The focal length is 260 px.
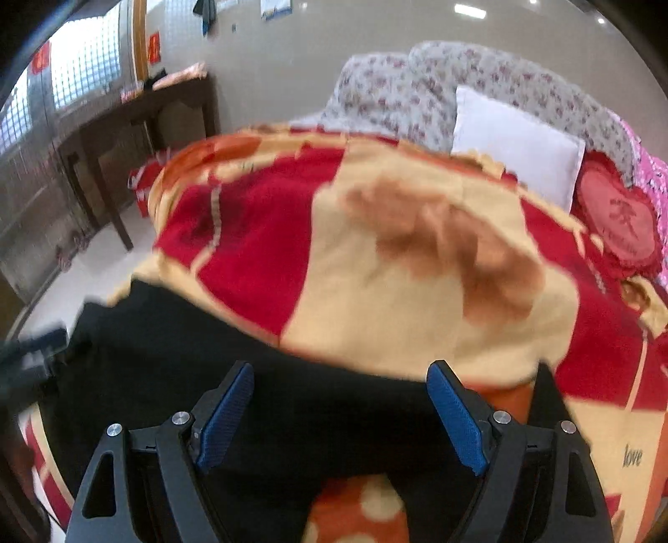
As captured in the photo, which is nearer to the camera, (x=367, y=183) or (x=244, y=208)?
(x=244, y=208)

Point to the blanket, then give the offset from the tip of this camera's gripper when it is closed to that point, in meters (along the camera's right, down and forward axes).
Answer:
(376, 293), offset (0.032, -0.039, 0.078)

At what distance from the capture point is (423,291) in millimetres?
195

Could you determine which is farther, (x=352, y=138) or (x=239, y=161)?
(x=352, y=138)

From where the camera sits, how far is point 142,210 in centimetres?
123.5

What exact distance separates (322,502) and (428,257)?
0.19 meters

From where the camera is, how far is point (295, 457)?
5.20 inches

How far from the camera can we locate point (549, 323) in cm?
15.8

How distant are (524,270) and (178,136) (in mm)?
2135

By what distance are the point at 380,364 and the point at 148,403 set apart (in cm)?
17.9

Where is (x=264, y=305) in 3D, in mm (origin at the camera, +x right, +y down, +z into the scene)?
(-62, 8, 218)

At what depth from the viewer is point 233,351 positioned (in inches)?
6.71

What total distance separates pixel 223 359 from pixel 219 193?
0.19 metres

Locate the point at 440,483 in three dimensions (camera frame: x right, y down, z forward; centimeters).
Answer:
(6.7, 12.0, 12.3)

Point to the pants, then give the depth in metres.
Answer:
[188, 347], 0.170 metres

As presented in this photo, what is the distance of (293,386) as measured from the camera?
14.6cm

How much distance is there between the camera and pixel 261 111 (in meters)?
1.10

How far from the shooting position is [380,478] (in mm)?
135

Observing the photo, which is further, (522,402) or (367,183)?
(367,183)
